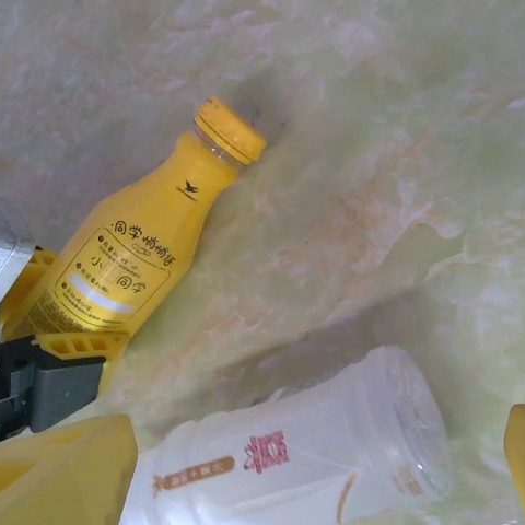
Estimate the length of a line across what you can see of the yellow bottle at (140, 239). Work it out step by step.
Physical size ≈ 15.6 cm
Opposite edges: (68, 330), (239, 117)
Size in the image = sqrt((239 - 68)^2 + (330 - 117)^2) = 273 px
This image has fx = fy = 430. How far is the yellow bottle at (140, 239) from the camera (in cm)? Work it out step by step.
Distance from the camera = focal length * physical size / size in the image = 430 * 15.6 / 273 = 24.6 cm
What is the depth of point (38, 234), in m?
0.360
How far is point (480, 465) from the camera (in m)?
0.212
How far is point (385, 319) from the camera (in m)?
0.239
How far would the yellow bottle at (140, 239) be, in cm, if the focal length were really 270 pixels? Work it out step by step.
Distance from the camera = focal length * physical size / size in the image = 270 * 15.6 / 273 = 15.4 cm
